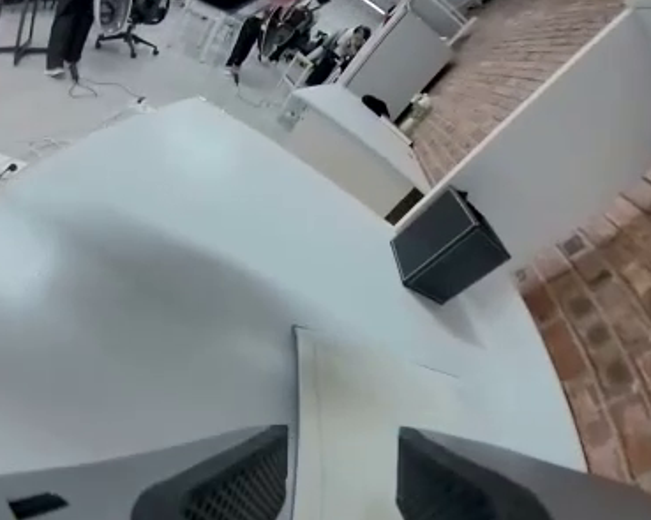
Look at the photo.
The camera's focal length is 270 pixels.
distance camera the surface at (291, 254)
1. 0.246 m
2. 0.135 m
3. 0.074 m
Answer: 1.
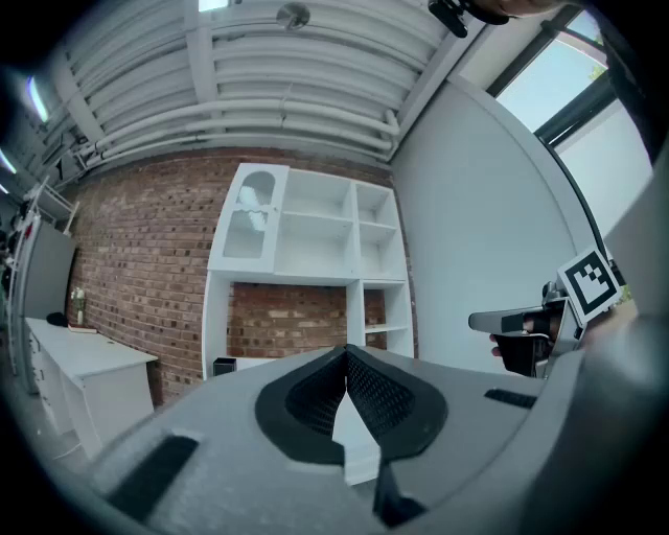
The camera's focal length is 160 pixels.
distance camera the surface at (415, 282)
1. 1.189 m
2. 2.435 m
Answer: 1.
